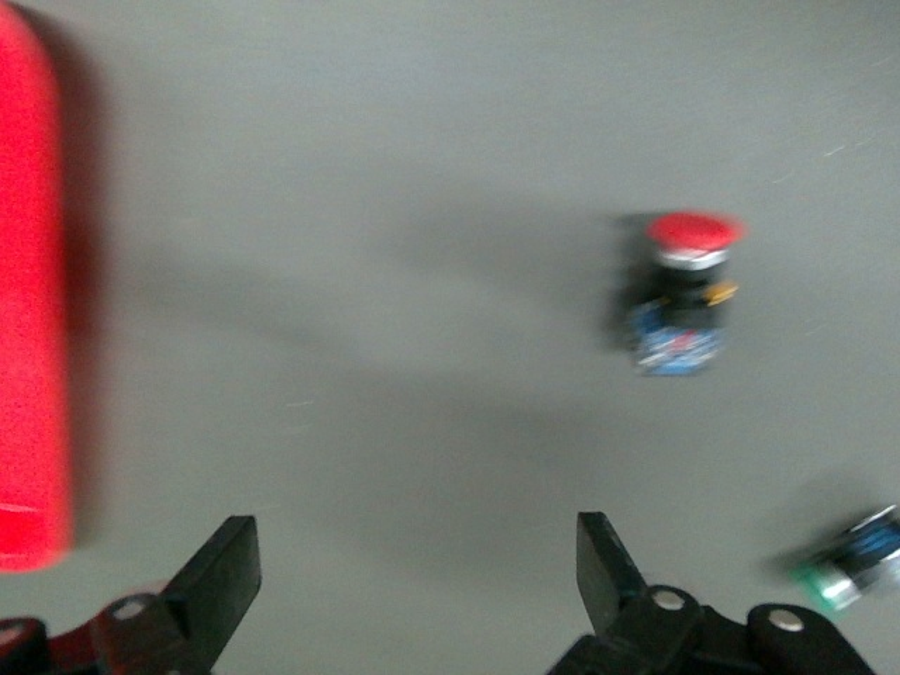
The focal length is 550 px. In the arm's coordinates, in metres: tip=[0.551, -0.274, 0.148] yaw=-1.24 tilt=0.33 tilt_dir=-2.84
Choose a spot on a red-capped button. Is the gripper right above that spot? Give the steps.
Red-capped button: pixel (695, 231)
Going straight down, the gripper lands at: (437, 342)
Gap right in the picture ≈ 0.126 m
Gap up in the picture ≈ 0.066 m
Picture right, in the arm's axes = (cos(yaw), sin(yaw)) = (cos(-1.24), sin(-1.24)) = (0.325, -0.946)
Picture up, in the arm's axes = (-sin(yaw), cos(yaw)) = (0.946, 0.325)
Move = gap right × picture right + gap up × picture up = 0.126 × (0.325, -0.946) + 0.066 × (0.946, 0.325) = (0.103, -0.098) m
Target = tip + move = (0.551, -0.274) + (0.103, -0.098) = (0.654, -0.372) m
Length of the move = √(0.103² + (-0.098)²) = 0.142 m
Lined up (within 0.02 m)? 0.142 ≥ 0.02, so no
